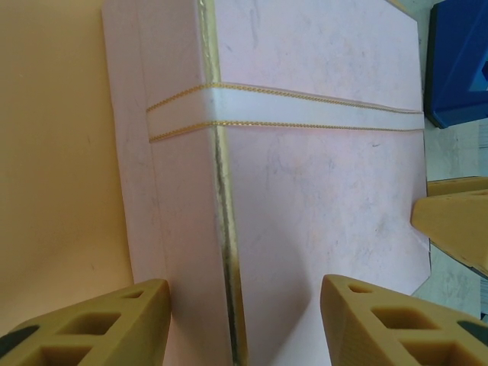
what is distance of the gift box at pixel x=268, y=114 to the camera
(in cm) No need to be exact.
8cm

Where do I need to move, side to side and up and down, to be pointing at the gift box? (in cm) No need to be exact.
right 1cm, up 5cm

